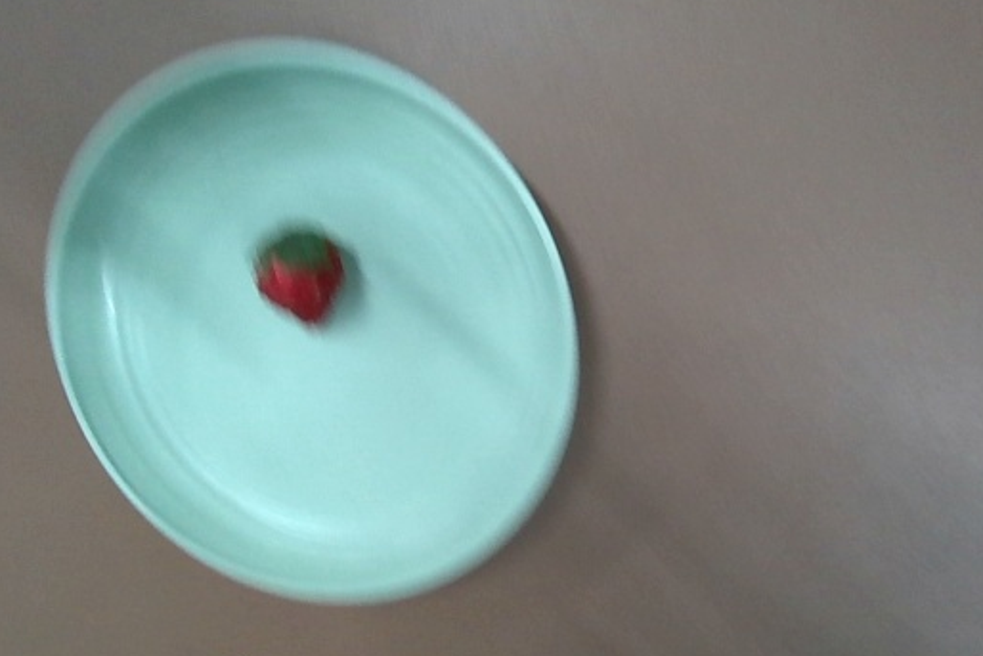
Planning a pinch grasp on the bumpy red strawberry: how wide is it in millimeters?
Approximately 29 millimetres
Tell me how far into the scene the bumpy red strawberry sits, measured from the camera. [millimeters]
Approximately 259 millimetres
